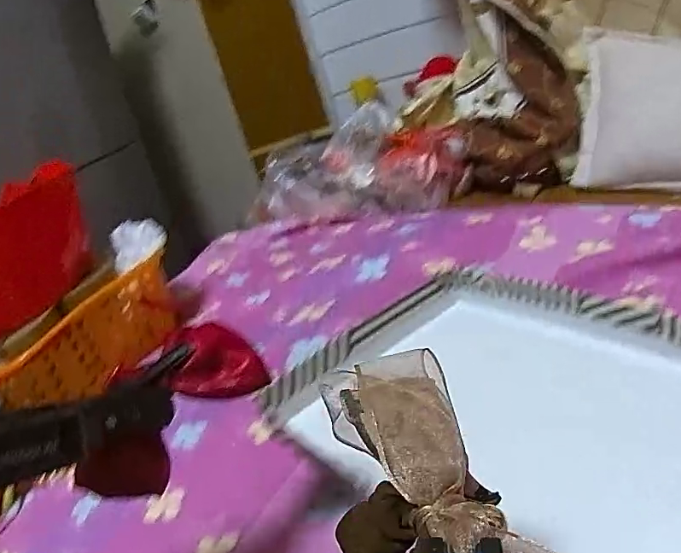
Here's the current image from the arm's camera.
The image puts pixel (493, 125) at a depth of 0.942 meters.
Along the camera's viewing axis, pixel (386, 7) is 1.205 meters out.
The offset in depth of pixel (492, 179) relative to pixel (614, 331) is 0.592 meters.
